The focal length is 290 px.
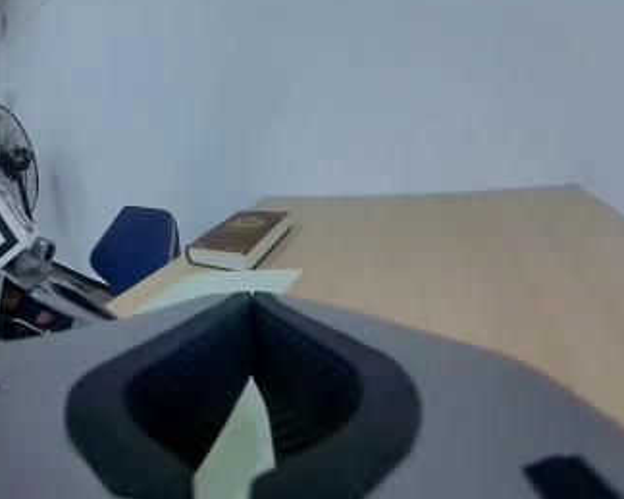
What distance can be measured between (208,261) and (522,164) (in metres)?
0.877

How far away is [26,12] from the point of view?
0.978 meters

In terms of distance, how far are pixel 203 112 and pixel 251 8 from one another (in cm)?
43.5

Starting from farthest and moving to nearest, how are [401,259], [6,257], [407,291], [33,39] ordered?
[33,39] → [401,259] → [407,291] → [6,257]

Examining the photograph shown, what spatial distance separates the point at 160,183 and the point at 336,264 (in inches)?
39.76

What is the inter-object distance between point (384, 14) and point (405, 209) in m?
0.561

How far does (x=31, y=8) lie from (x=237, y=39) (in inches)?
74.25

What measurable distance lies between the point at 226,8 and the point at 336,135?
61.3 cm

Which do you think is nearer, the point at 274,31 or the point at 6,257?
the point at 6,257

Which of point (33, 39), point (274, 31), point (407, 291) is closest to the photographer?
point (407, 291)

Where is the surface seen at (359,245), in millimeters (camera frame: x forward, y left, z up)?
(640, -100, 7)

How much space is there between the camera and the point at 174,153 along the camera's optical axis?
1099mm

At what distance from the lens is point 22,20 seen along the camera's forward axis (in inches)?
40.08

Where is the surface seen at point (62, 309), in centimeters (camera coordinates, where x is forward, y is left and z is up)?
(20.1, 20.3, -6.6)

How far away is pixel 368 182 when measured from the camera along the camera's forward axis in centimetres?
91.7

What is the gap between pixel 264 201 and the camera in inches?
39.91

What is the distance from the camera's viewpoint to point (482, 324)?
0.386 metres

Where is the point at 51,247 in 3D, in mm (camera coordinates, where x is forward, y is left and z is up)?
(228, 255, -17)

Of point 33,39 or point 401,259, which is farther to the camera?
point 33,39

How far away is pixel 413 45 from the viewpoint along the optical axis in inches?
26.87

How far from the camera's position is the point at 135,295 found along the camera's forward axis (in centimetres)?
51.4

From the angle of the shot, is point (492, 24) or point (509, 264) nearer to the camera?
point (509, 264)

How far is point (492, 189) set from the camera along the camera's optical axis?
81.4 cm
